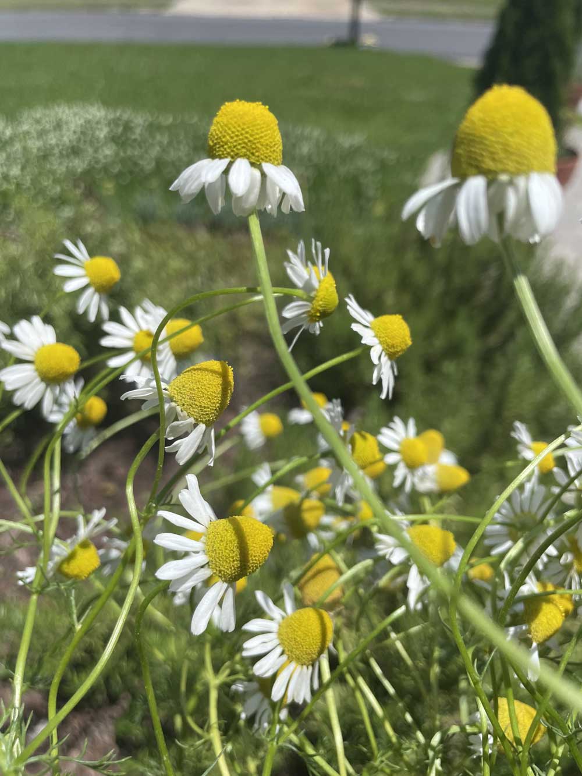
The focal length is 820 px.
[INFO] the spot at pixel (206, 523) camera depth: 106 millimeters.
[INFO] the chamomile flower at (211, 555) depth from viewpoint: 103 millimeters.
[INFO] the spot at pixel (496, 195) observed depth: 89 millimeters.
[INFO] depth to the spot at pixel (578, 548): 116 millimeters.
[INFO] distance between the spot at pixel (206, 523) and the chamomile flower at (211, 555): 5 millimeters.
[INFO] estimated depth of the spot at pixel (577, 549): 116 millimeters.
